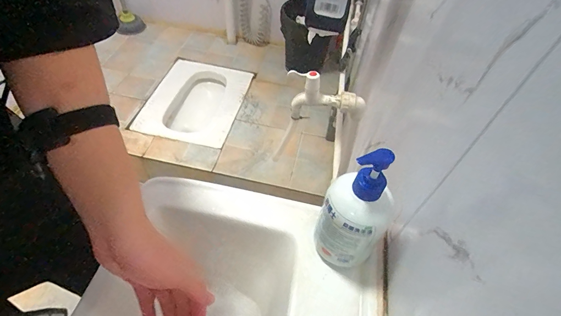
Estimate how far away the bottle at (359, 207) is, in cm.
35.8
